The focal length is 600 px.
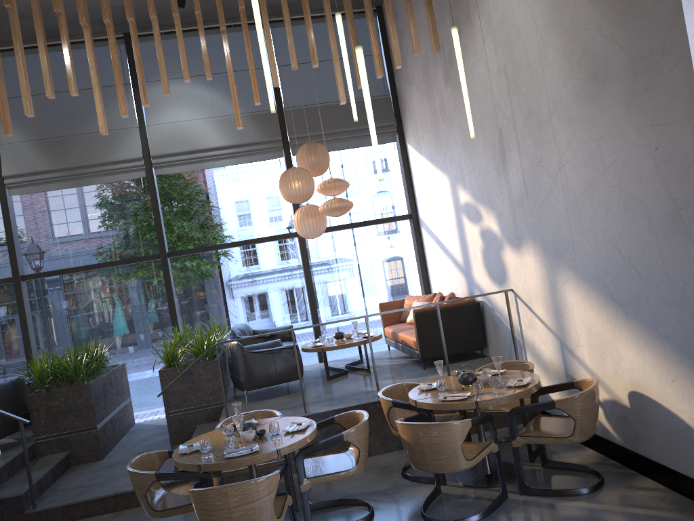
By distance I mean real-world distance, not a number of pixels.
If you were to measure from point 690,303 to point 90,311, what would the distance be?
25.9 ft

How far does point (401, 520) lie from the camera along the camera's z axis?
4.44 metres

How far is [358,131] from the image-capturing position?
9386 millimetres

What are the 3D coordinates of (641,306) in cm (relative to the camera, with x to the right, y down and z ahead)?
(207, 33, 422)

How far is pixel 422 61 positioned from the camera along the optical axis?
26.3ft

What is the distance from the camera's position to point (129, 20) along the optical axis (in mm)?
6202

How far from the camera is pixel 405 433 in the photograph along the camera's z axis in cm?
428

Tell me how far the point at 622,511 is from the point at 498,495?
2.97 feet

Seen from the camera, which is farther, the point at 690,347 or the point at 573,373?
the point at 573,373

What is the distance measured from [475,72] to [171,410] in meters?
5.15

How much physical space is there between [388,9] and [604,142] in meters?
3.32

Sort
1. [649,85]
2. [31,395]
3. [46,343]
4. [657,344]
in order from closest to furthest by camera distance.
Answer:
[649,85] < [657,344] < [31,395] < [46,343]

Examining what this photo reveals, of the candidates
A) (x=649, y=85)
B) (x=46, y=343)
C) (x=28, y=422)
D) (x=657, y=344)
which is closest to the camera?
(x=649, y=85)

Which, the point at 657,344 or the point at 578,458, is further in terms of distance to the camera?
the point at 578,458

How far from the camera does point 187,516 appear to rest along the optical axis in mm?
5244

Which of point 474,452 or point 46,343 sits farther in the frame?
point 46,343

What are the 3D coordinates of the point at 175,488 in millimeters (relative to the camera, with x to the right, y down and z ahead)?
(-1348, 1789, 4714)

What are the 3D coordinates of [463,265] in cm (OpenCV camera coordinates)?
(150, 7, 777)

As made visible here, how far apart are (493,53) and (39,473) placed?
20.4 feet

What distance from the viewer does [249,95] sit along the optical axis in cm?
919

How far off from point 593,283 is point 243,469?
3.19 m

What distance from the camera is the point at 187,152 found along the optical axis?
29.5 feet

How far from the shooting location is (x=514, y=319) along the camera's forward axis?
21.2 feet
